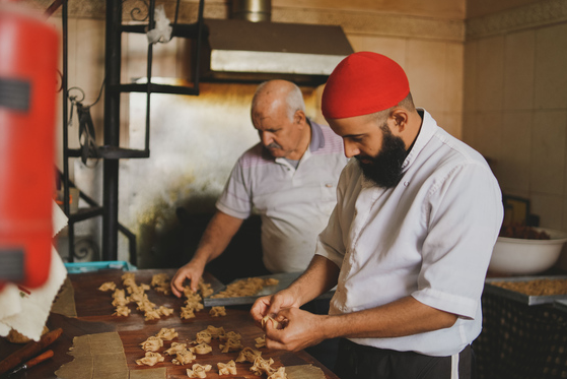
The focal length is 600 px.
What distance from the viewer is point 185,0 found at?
4.03 meters

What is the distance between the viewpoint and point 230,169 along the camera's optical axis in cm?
429

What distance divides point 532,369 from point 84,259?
285 cm

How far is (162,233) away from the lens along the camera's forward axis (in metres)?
4.18

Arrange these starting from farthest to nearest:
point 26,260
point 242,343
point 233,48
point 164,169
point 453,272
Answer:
point 164,169 > point 233,48 > point 242,343 > point 453,272 > point 26,260

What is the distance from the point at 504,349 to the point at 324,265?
1479mm

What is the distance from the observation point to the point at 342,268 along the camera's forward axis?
1.95m

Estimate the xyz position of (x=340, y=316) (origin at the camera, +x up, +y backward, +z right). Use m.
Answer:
(-0.36, -1.69, 0.16)

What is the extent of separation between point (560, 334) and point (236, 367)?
178cm

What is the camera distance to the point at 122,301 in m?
2.29

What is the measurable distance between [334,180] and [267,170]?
347 millimetres

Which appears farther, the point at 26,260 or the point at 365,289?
the point at 365,289

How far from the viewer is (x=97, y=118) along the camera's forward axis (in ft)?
13.0

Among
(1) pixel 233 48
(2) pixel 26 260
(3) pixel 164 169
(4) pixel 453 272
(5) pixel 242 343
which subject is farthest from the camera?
(3) pixel 164 169

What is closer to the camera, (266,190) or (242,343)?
(242,343)

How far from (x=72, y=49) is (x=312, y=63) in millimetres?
1575

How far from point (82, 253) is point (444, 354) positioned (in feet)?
9.65

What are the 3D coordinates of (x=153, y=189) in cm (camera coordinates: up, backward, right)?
(0, -414, -90)

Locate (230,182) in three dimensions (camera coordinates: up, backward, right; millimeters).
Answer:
(37, -3133, -277)

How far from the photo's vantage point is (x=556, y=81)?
3.69m

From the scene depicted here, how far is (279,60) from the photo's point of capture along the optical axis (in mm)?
3567

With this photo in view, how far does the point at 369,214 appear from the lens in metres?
1.88
